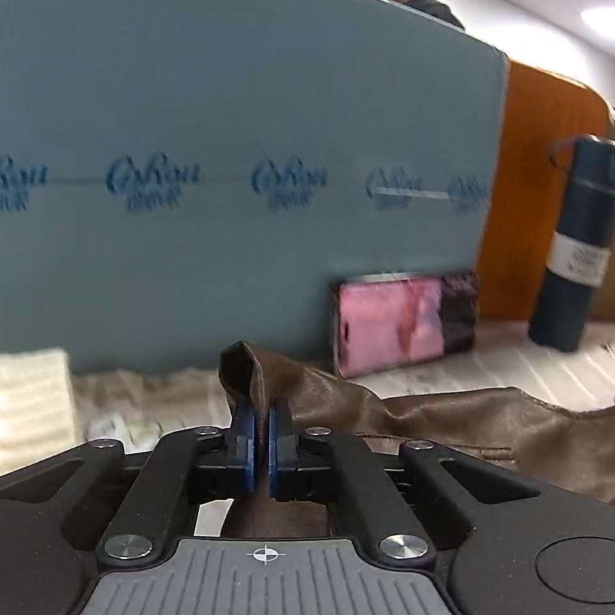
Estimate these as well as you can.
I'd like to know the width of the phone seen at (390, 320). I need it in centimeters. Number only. 7.2
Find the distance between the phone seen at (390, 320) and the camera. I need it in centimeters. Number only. 35.6
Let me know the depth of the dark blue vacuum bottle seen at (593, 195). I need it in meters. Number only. 0.373
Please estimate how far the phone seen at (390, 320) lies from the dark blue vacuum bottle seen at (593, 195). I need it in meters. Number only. 0.251
